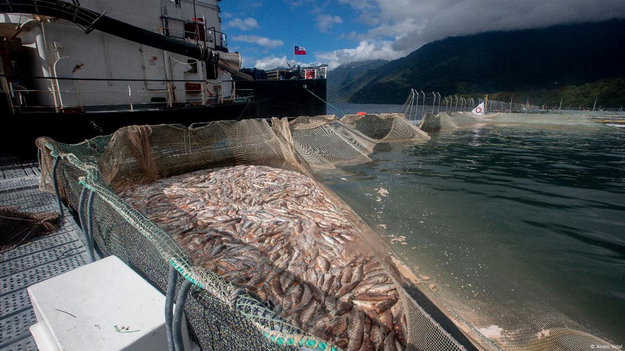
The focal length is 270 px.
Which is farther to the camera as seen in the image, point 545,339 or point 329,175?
point 329,175

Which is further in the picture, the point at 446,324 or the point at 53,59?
the point at 53,59

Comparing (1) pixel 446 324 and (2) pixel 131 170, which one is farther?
(2) pixel 131 170

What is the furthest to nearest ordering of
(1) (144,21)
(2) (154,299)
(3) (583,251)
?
(1) (144,21), (3) (583,251), (2) (154,299)

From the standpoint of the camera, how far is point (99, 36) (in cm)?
1295

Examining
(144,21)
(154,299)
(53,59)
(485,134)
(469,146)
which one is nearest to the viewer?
(154,299)

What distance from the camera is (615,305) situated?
15.7ft

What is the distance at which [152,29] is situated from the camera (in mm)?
14688

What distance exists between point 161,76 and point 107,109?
338 cm

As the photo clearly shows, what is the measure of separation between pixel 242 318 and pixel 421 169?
43.7 feet

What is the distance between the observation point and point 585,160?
15.5m

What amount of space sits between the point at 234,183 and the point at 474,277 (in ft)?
22.4

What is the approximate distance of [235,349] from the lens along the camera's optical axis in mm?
1765

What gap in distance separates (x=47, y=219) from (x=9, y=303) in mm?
2537

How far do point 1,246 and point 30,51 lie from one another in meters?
11.9

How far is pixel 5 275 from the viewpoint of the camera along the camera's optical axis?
4.02 m

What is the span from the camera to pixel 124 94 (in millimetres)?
14070

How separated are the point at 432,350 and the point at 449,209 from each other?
6.62m

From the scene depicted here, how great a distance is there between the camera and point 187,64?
1605 cm

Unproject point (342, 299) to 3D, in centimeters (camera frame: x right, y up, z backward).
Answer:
(47, -199, -438)

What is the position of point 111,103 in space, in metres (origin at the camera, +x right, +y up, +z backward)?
(-10.04, 3.58, -13.62)

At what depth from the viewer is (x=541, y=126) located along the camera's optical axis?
3247 centimetres

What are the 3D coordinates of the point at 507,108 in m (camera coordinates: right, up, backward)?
(39.00, 13.34, -54.56)
